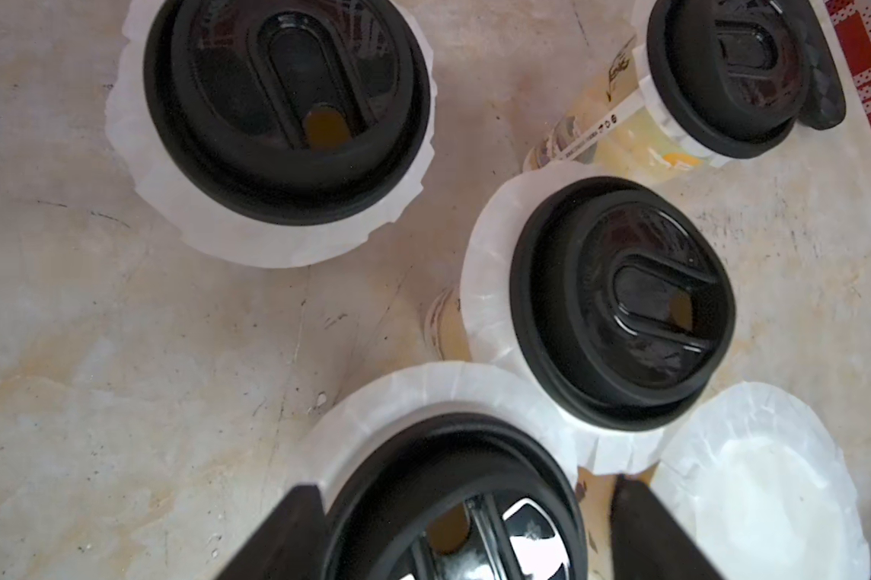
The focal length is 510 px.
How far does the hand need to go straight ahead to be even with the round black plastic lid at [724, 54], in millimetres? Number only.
179
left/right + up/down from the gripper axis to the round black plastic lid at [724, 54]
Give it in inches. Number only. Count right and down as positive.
4.7, -1.7
